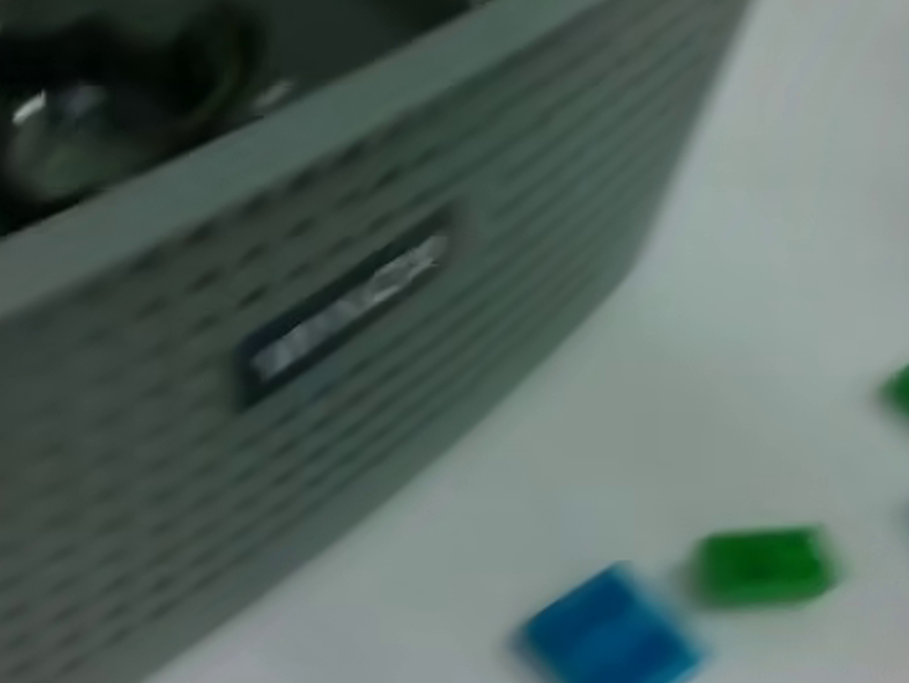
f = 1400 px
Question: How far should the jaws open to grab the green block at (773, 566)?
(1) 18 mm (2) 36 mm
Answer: (1)

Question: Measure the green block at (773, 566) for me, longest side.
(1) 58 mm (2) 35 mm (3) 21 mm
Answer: (2)

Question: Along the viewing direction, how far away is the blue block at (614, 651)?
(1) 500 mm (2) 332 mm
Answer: (2)

